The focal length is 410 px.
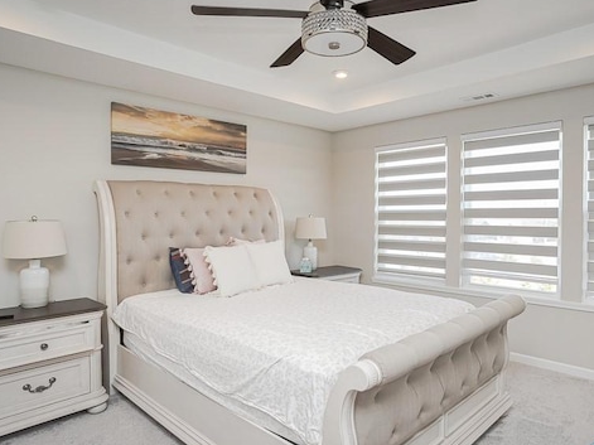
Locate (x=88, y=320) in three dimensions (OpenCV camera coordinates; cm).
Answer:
(-137, 65, 287)

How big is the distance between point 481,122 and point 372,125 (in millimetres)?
1320

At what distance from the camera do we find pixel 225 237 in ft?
12.9

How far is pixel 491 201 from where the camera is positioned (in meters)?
3.79

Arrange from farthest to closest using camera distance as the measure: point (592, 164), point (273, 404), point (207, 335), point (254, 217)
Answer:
1. point (254, 217)
2. point (592, 164)
3. point (207, 335)
4. point (273, 404)

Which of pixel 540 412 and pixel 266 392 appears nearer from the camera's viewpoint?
pixel 266 392

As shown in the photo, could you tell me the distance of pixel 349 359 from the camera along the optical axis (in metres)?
1.78

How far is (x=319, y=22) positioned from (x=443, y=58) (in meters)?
1.74

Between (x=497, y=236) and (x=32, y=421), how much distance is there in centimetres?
382

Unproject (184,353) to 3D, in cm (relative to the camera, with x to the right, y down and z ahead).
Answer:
(-64, 75, 243)

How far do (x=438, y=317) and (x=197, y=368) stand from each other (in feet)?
4.61

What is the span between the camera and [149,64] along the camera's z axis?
9.92 feet

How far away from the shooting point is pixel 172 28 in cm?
288

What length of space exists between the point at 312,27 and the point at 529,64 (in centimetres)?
189

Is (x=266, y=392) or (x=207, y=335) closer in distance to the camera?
(x=266, y=392)

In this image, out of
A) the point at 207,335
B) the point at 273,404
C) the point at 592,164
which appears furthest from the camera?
the point at 592,164

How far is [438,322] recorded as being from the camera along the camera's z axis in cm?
235

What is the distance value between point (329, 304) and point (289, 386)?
1048mm

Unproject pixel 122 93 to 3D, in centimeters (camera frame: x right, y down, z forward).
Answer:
(-143, -107, 354)

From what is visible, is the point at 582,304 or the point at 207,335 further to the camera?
the point at 582,304

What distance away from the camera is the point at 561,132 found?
333 centimetres

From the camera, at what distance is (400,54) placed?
2364 mm

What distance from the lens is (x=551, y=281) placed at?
345 centimetres
